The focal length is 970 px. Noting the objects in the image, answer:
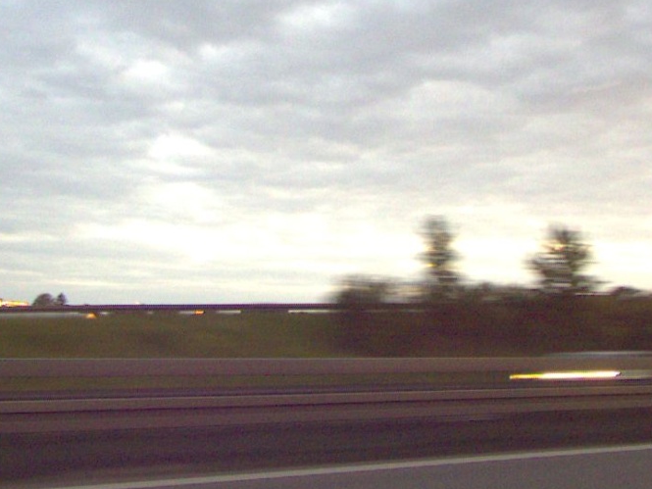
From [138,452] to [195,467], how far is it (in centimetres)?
112

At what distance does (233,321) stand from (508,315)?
610 inches

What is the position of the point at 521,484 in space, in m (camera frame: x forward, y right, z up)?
(9.55, 1.90, -2.27)

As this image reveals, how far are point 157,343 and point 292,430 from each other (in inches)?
1154

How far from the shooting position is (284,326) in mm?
48830

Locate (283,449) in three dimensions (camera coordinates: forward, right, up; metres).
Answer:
(11.63, -0.53, -2.40)

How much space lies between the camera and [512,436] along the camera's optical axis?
13.3 meters

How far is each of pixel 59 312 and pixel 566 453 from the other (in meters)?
34.7

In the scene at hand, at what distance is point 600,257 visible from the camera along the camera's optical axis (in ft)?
187

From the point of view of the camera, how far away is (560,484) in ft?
31.6

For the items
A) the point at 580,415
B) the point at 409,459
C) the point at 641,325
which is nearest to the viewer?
the point at 409,459

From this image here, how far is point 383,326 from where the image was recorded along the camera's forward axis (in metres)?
49.2

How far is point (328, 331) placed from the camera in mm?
50197

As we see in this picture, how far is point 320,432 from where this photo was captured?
45.9ft

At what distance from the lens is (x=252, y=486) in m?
8.95

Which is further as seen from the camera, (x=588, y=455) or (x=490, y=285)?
(x=490, y=285)

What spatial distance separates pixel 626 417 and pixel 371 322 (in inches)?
1244

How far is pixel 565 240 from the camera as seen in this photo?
57.0 metres

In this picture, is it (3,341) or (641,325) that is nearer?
(3,341)

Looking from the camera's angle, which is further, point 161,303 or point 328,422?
point 161,303

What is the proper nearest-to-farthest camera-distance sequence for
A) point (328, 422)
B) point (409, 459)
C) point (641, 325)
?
point (409, 459)
point (328, 422)
point (641, 325)

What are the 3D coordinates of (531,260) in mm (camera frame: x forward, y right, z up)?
(57451, 11755, -952)

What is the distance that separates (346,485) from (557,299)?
157ft
